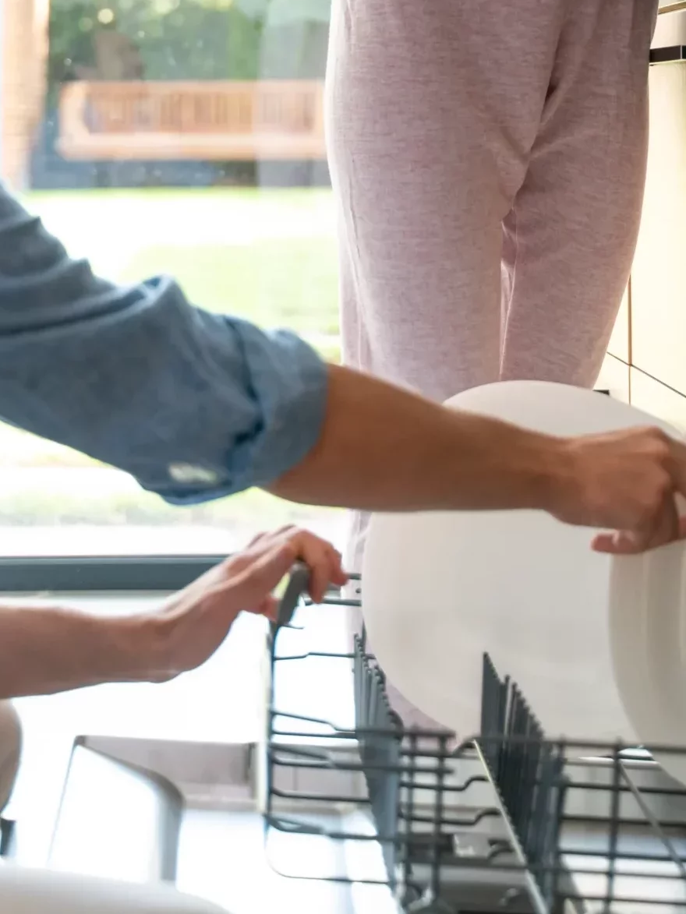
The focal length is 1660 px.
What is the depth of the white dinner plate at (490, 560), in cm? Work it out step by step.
Endpoints: (549, 384), (549, 736)
True size ≈ 26.3 cm
Apparent size = 736 − 384 = 352 px
Depth = focal length × true size ÷ apparent size = 1660 × 26.3 ÷ 352 = 124.0 cm
